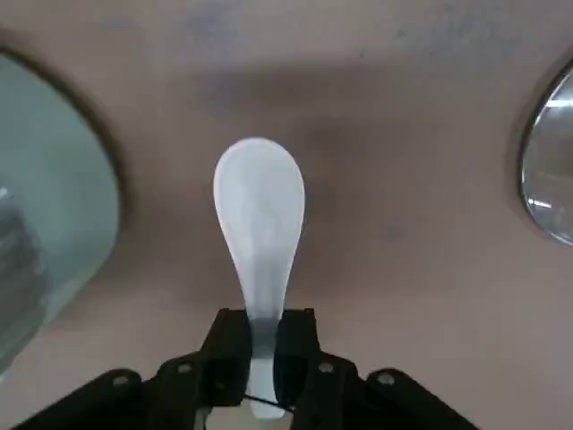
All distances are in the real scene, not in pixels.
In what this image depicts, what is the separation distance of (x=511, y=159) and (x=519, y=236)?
93mm

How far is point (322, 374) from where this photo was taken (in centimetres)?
9.8

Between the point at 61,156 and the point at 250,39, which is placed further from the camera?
the point at 250,39

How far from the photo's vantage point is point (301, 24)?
0.277m

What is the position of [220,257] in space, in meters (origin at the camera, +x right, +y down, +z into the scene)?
(-0.075, 0.043, 0.381)

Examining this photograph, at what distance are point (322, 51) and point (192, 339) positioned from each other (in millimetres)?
364

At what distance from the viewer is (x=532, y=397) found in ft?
1.655

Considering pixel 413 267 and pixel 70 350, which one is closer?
pixel 413 267

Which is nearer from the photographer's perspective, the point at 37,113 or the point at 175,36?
the point at 37,113

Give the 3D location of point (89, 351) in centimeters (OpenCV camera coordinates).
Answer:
(-26.1, 17.3, 44.7)

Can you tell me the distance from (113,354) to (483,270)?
471 mm

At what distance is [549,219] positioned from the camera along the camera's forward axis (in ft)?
1.167

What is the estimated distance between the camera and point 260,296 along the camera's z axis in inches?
5.41

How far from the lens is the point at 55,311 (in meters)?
0.262

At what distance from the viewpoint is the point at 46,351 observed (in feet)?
1.465

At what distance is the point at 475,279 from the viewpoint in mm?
399

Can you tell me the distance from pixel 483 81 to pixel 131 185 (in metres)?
0.339

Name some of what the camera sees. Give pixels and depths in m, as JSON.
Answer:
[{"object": "spoon", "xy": [260, 215], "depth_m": 0.140}]
